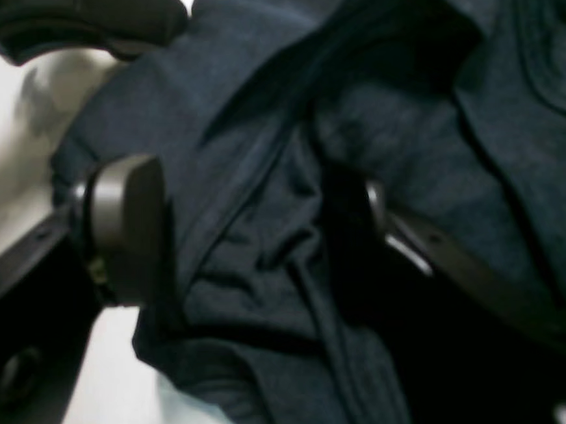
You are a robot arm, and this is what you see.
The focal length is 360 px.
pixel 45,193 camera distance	20.4 centimeters
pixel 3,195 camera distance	21.4 centimeters
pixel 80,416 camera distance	15.1 centimeters
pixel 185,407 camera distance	13.9 centimeters
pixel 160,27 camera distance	16.5 centimeters
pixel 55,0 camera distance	13.8 centimeters
